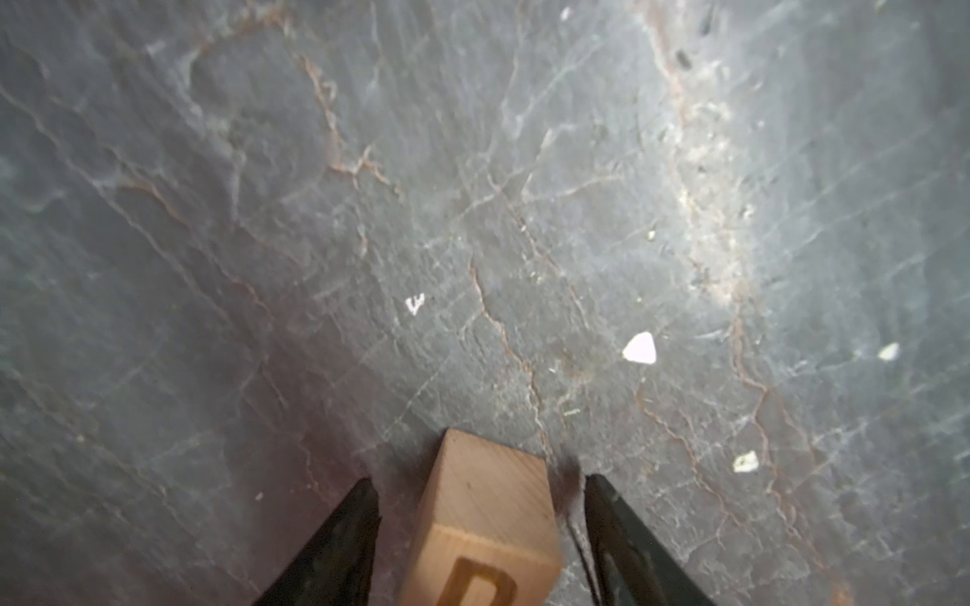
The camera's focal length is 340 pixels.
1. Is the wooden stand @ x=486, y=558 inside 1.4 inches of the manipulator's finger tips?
yes
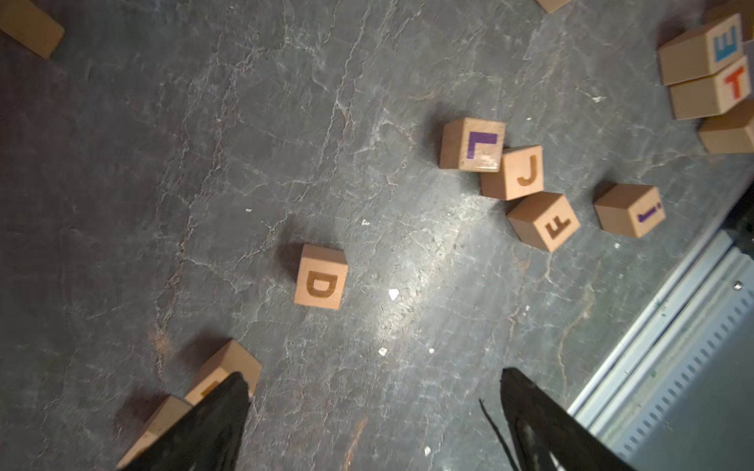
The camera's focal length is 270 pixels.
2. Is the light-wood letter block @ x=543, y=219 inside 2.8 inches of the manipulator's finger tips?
no
